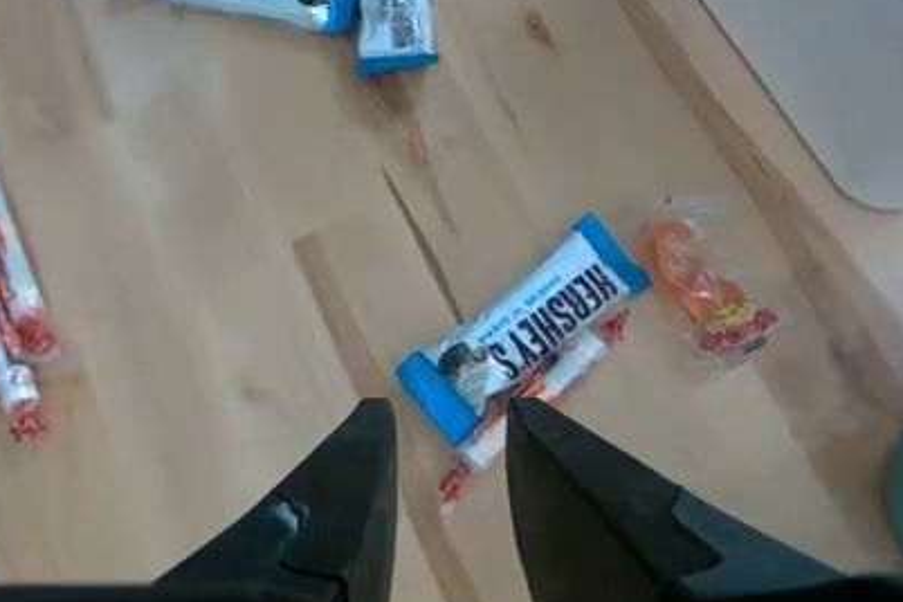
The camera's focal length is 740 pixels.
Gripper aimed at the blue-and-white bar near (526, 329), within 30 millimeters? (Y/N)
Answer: N
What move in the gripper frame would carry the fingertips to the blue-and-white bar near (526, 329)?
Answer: 33 millimeters to the right, 38 millimeters down, 138 millimeters forward
